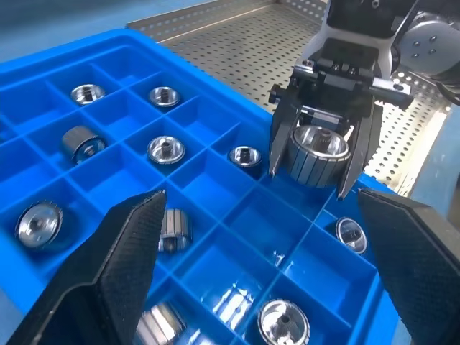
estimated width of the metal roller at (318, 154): 1.4 inches
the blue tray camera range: 9.4 inches
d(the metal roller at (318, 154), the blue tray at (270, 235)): 3.8 inches
